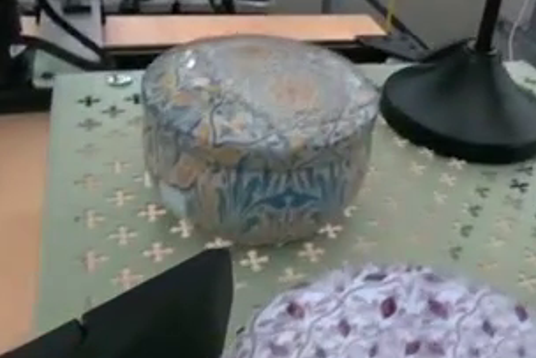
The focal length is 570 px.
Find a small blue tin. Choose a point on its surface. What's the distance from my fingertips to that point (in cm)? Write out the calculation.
Where the fingertips would meet: pixel (407, 269), depth ≈ 10.9 cm
Small blue tin: pixel (261, 101), depth ≈ 13.3 cm
Forward = object depth - fingertip depth = 13.3 - 10.9 = 2.4 cm
Right of the fingertips ≈ -3.2 cm
Down from the fingertips ≈ -3.5 cm
Straight-line distance = sqrt(forward^2 + right^2 + down^2) = sqrt(2.4^2 + (-3.2)^2 + (-3.5)^2) = 5.3 cm
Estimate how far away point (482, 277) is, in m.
0.153
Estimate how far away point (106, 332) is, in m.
0.071
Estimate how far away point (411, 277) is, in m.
0.091
